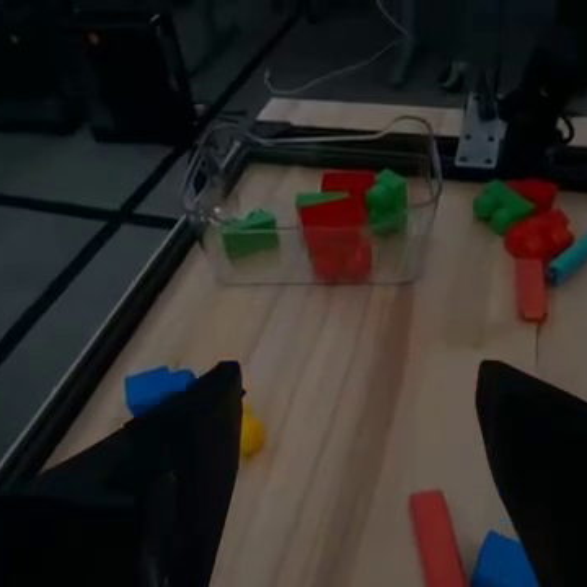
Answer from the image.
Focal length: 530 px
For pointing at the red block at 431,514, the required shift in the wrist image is down.
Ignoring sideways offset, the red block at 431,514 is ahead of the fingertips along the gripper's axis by 20.3 centimetres.
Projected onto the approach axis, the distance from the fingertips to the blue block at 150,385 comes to 30.3 centimetres.
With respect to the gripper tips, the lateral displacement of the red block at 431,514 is 6.8 centimetres right.
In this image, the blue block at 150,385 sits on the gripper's left.
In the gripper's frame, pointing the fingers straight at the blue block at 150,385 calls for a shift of 15.7 centimetres left and 17.0 centimetres down.
